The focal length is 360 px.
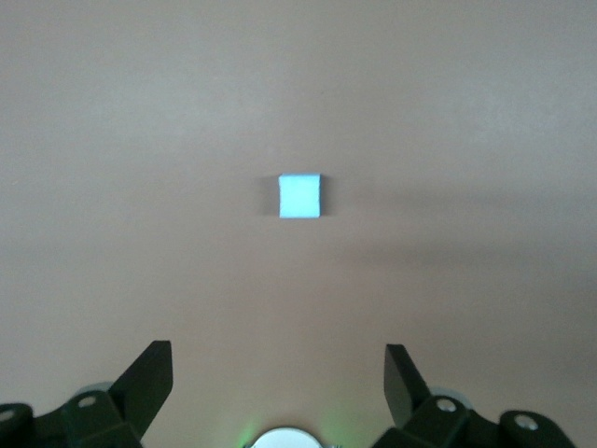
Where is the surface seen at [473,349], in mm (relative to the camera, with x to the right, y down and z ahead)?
(311, 219, 649)

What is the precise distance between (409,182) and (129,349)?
0.588m

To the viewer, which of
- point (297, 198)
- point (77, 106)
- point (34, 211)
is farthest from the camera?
point (34, 211)

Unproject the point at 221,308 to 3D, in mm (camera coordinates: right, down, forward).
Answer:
(-143, 144, 647)

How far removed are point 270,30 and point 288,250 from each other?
1.148ft

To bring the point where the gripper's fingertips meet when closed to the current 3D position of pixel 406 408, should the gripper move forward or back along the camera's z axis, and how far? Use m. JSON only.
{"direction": "back", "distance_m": 0.046}

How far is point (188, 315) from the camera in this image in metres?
0.652

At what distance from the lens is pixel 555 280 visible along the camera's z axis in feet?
2.028

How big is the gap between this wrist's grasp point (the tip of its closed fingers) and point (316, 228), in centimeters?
45.4

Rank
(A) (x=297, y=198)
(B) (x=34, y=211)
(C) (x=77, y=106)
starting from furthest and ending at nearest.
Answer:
(B) (x=34, y=211) → (C) (x=77, y=106) → (A) (x=297, y=198)

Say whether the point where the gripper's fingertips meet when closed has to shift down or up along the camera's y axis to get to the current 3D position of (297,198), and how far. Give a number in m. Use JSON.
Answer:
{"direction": "up", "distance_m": 0.106}

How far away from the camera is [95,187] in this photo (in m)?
0.609

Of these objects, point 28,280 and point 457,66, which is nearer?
point 457,66

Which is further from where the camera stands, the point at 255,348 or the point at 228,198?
the point at 255,348

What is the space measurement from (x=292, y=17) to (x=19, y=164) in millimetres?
513

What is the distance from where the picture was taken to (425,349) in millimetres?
652

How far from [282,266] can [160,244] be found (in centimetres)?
21.4

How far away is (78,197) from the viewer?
24.16 inches

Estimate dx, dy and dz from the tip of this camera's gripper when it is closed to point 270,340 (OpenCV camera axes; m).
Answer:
(-0.045, 0.142, 0.493)

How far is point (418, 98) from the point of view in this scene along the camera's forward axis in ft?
1.853

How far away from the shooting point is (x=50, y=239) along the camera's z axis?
24.82 inches

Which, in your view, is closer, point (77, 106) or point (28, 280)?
point (77, 106)

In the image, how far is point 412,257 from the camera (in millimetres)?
617

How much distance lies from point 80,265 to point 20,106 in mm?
278

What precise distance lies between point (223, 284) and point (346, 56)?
427 mm

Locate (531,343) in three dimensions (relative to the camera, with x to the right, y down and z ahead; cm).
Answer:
(41.3, 20.8, 64.3)

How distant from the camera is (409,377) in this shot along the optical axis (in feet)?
0.397
